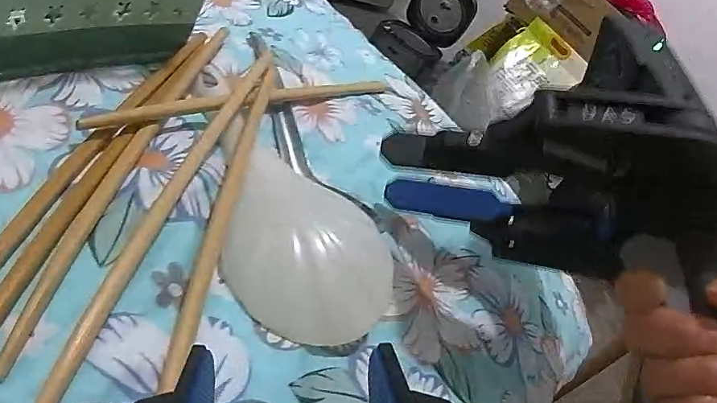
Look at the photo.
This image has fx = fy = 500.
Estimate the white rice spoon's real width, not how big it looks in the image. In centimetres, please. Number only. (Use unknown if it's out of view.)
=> 7.2
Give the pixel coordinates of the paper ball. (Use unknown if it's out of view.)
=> unknown
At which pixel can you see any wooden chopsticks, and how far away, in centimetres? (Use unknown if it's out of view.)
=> (65, 225), 15.8 cm
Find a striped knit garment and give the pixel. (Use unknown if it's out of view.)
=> unknown
